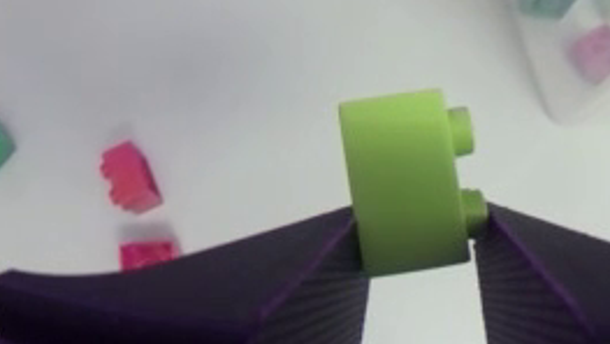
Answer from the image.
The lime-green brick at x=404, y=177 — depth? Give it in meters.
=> Close to 0.093 m.
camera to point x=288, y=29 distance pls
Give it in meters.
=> 0.337 m or so.
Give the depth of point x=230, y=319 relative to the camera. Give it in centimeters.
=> It's roughly 4.7 cm from the lens.
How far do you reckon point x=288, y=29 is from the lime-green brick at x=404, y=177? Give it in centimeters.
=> Estimated: 26.2 cm.
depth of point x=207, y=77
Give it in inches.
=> Roughly 12.9 in from the viewpoint.
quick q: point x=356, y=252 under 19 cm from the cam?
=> yes
